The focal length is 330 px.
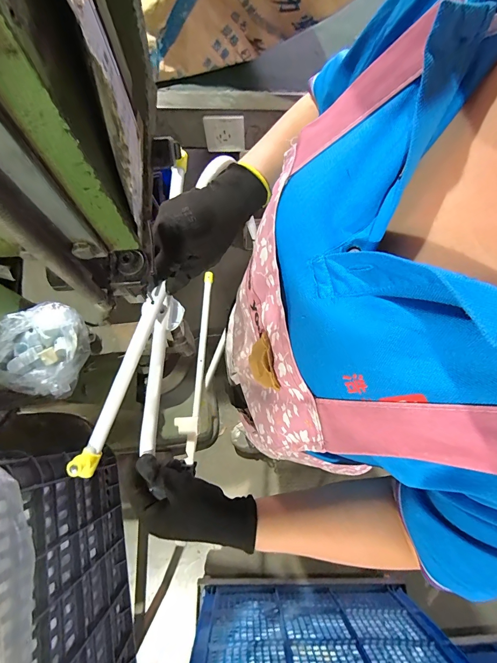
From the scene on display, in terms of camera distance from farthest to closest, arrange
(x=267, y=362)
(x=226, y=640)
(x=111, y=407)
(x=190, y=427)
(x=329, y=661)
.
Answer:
1. (x=226, y=640)
2. (x=329, y=661)
3. (x=190, y=427)
4. (x=111, y=407)
5. (x=267, y=362)

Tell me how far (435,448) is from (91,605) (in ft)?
1.938

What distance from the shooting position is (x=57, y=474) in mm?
487

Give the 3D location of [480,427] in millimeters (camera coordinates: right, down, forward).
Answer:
(115, 47, 162)

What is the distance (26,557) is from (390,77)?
22.08 inches

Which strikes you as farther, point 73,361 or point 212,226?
point 73,361

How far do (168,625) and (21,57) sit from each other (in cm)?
183.4

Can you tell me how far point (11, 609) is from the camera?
1.121ft

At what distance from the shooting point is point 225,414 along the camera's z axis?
1357mm

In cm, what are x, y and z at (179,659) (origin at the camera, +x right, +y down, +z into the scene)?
(-26.3, 125.6, 125.6)

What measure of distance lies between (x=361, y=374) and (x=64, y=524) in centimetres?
50.8

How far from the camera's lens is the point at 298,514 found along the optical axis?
340 millimetres

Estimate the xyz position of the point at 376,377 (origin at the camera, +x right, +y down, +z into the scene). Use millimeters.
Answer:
(73, 26, 188)

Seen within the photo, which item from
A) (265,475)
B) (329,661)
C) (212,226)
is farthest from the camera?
(265,475)

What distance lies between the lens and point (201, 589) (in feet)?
3.681

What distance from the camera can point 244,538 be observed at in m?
0.332

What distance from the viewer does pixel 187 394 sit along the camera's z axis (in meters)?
1.318

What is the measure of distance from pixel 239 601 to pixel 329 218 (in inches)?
48.83

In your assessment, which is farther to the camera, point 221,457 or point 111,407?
point 221,457

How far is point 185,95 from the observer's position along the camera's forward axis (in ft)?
2.300

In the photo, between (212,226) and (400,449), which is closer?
(400,449)

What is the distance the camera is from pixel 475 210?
0.161 metres

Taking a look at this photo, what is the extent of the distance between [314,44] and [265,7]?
24.3 centimetres
